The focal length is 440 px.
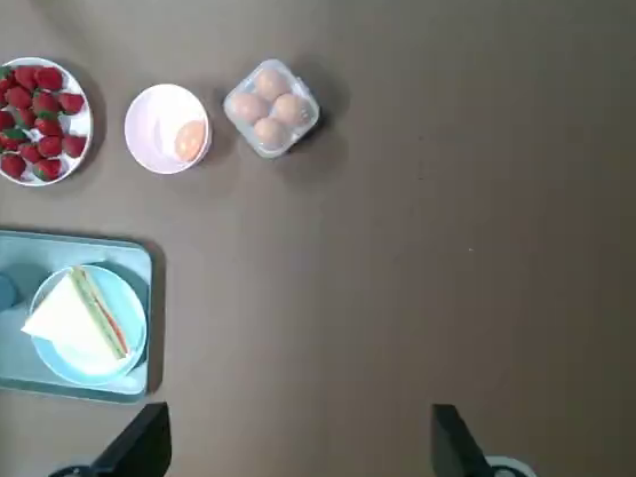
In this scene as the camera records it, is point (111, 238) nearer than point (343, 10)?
No

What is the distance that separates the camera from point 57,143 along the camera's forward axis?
64.6 centimetres

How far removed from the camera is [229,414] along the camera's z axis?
66.6cm

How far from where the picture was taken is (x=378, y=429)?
0.64 m

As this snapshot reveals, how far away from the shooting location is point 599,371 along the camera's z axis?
1.932 feet

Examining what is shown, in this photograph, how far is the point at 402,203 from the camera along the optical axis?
612 mm

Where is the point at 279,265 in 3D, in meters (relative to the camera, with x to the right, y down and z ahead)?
(-0.055, 0.040, 0.641)

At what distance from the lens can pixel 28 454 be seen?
716mm

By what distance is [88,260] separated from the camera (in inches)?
26.65

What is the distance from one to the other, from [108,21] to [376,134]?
422mm

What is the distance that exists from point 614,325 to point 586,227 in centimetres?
14.1

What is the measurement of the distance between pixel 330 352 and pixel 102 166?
1.430 ft

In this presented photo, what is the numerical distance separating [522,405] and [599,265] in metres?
0.22

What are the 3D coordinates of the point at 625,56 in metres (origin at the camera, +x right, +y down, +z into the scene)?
(0.393, -0.233, 0.562)

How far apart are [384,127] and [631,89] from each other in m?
0.32

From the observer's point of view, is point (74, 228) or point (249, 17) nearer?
point (249, 17)

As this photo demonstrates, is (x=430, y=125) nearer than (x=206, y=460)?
Yes

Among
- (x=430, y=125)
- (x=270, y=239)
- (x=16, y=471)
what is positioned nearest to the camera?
(x=430, y=125)

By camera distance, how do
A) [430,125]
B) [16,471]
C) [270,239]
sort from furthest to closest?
1. [16,471]
2. [270,239]
3. [430,125]

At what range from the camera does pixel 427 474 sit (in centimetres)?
63.0

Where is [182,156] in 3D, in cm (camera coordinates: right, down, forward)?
(-18.6, -11.3, 61.8)

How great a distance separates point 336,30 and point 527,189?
1.103ft

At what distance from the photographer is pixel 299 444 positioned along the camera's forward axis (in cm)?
65.4
